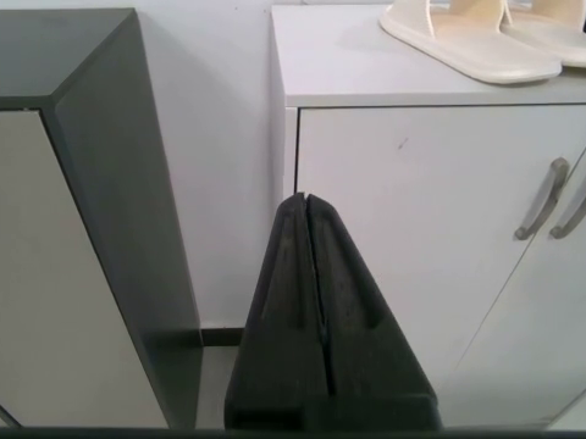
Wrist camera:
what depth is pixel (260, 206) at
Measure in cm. 71.7 cm, roughly.
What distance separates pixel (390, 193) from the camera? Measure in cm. The depth is 36.7 cm.
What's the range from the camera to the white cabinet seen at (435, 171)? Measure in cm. Close to 35.9 cm.
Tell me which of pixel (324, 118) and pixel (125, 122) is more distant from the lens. Pixel (125, 122), it's more distant.
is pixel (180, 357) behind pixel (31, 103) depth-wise yes
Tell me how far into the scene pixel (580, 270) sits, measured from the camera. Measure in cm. It's 45.7 cm away.
